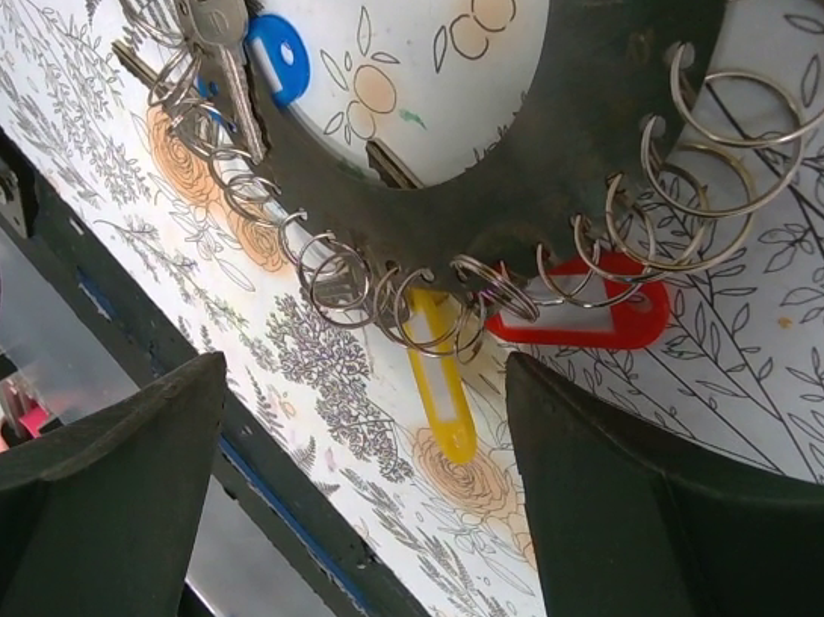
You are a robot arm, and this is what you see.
Looking at the gripper, you'd find the key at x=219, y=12 off to the left in this shot.
Considering only the image's vertical axis, the way the red tag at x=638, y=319 lies from the key is down.
The horizontal direction the key must move in the image to reach the red tag is right.
